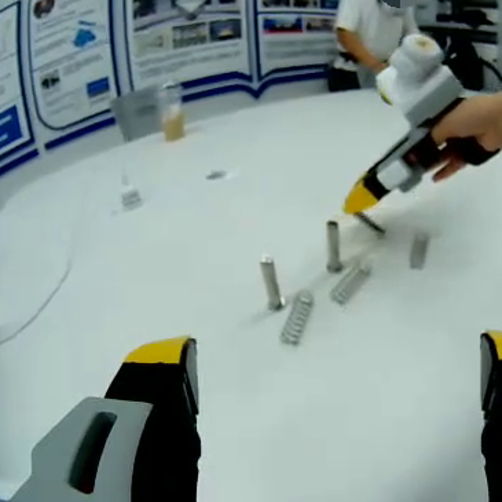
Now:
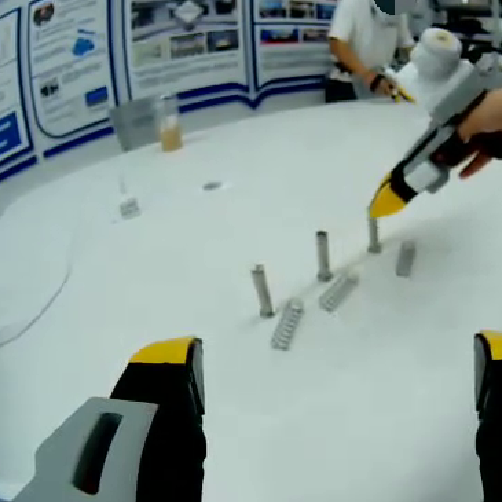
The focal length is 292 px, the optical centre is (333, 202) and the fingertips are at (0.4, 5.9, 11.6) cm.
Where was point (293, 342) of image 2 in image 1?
[303, 336]
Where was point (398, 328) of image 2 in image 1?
[410, 321]
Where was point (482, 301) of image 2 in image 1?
[492, 296]
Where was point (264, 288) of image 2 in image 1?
[273, 280]
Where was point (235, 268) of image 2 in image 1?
[241, 261]
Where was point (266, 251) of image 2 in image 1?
[271, 243]
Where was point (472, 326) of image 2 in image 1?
[480, 323]
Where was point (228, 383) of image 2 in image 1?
[235, 380]
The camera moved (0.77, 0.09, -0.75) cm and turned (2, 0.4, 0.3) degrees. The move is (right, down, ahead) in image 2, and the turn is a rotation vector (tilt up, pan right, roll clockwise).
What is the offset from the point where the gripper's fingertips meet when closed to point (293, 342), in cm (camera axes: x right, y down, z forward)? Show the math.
In image 1: (303, 336)
Lens distortion: too large to triangulate
Depth by eye ≈ 23.6 cm
Right of the camera ≈ -3.6 cm
Down from the camera ≈ 12.3 cm
Offset = (right, down, depth) − fingertips = (-3.6, 12.3, 23.6) − (0.4, 5.9, 11.6) = (-4.0, 6.4, 12.0) cm
Is that point where the fingertips would close? no
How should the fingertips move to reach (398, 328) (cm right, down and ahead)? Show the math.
In image 1: (410, 321)
Lens distortion: too large to triangulate
Depth by eye ≈ 24.6 cm
Right of the camera ≈ 5.9 cm
Down from the camera ≈ 11.5 cm
Offset = (right, down, depth) − fingertips = (5.9, 11.5, 24.6) − (0.4, 5.9, 11.6) = (5.5, 5.6, 13.0) cm
Is that point where the fingertips would close? no
